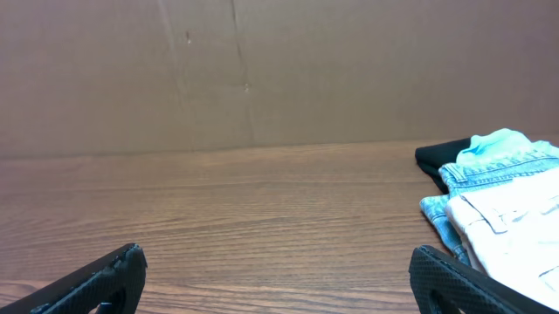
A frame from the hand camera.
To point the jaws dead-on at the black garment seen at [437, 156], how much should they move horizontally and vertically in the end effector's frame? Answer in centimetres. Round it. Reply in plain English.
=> The gripper should go 26cm right and 12cm down.
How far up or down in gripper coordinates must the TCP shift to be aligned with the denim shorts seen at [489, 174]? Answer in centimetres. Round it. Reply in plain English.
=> The TCP, moving up or down in the tool frame to center on the denim shorts seen at [489, 174], needs to go 10cm down.
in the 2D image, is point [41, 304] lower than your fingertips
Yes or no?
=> Yes.
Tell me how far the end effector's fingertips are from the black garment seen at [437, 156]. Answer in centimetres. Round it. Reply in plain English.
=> Around 45cm, I'd say.
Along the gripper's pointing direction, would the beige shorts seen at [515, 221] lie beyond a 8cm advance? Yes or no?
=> yes
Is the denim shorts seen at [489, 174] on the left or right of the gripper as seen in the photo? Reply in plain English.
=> Confirmed: right.
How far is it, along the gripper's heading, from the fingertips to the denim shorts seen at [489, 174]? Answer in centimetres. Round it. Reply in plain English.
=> About 25cm along the axis.
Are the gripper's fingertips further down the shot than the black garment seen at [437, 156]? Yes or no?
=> Yes.
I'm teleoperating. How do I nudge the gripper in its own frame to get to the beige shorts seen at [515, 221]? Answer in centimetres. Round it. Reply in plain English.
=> The gripper should go 25cm right, 12cm down and 17cm forward.
